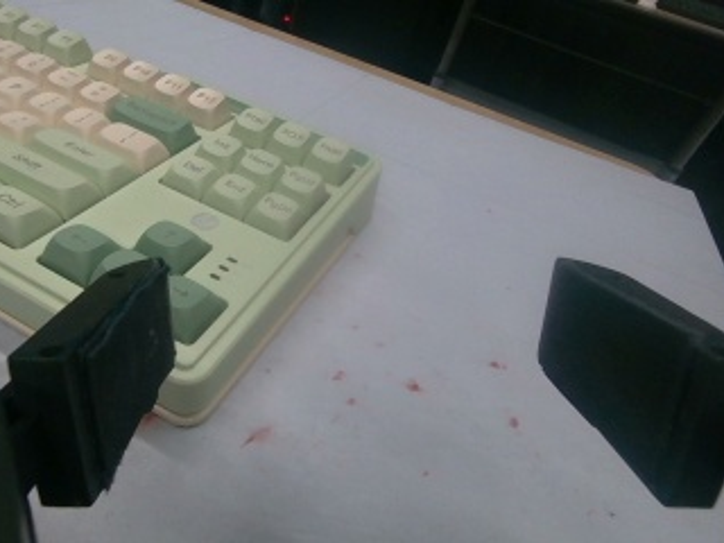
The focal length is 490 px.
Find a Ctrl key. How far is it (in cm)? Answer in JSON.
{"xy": [10, 216], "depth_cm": 15.0}
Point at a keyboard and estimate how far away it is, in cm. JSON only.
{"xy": [48, 164], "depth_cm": 17.4}
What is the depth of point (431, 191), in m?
0.292
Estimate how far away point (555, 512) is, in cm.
14.8
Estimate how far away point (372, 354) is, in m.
0.181
